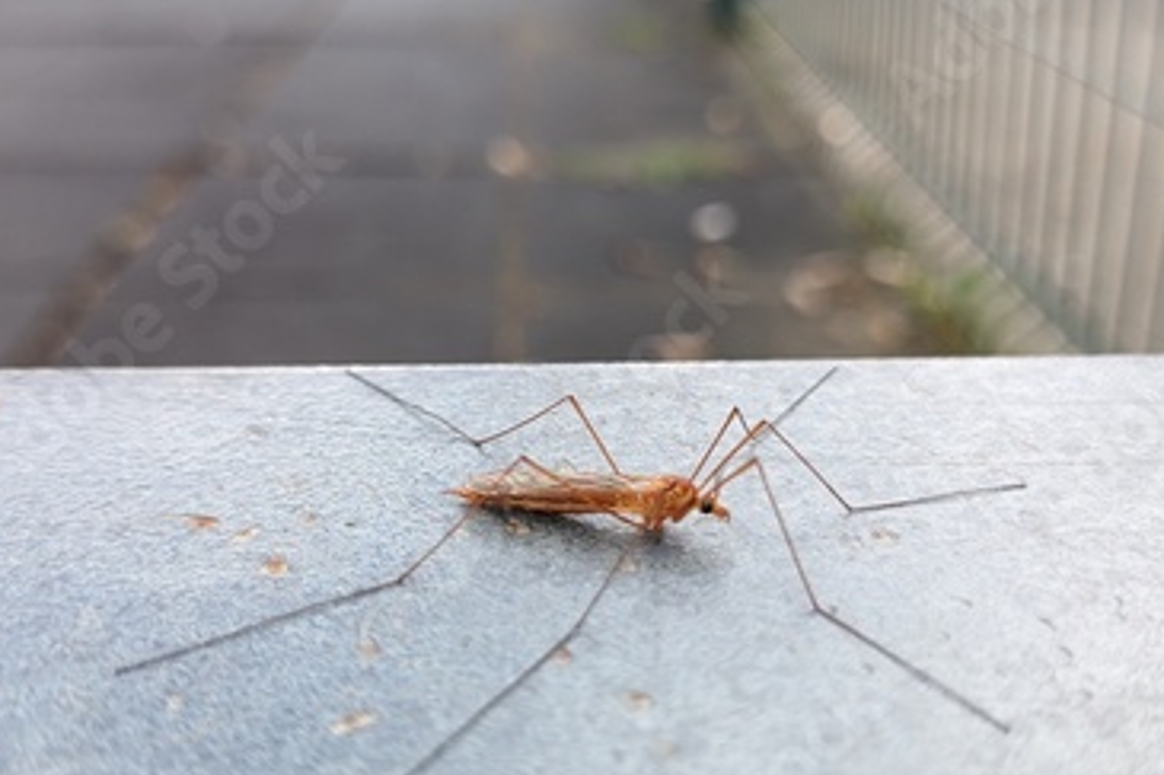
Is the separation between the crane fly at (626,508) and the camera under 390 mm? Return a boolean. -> True
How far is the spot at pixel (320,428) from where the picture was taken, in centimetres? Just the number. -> 18.3
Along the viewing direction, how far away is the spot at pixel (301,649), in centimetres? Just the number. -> 15.6
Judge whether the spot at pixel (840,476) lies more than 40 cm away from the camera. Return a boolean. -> False
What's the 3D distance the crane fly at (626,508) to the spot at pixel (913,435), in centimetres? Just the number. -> 2.1
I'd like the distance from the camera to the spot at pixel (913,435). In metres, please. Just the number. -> 0.184
